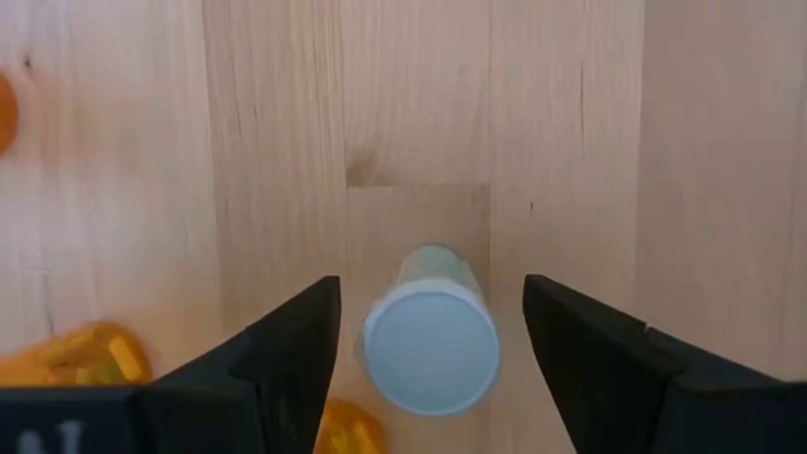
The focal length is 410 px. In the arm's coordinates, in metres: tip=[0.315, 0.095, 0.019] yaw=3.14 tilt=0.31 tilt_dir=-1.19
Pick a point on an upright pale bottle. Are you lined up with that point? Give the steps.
Upright pale bottle: at (430, 339)
Going straight down, the gripper lands at: (440, 293)
Offset right in the image ≈ -0.001 m
Offset up in the image ≈ 0.000 m
Image right, in the arm's axes = (cos(yaw), sin(yaw)) = (cos(3.14), sin(3.14)) = (-1.000, 0.002)
Image up, in the arm's axes = (-sin(yaw), cos(yaw)) = (-0.002, -1.000)
Move = offset right * image right + offset up * image up = -0.001 * (-1.000, 0.002) + 0.000 * (-0.002, -1.000) = (0.001, 0.000) m
Target = tip + move = (0.315, 0.095) + (0.001, 0.000) = (0.316, 0.095) m
Length of the move = sqrt(0.001^2 + 0.000^2) = 0.001 m
Lined up (within 0.02 m)? 0.001 < 0.02, so yes
